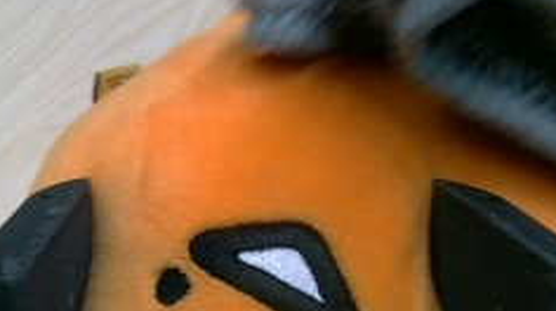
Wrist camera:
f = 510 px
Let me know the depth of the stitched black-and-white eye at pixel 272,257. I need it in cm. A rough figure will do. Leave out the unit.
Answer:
9
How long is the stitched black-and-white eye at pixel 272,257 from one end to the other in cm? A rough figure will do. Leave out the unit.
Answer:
3
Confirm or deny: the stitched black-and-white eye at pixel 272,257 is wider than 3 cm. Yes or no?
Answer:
No
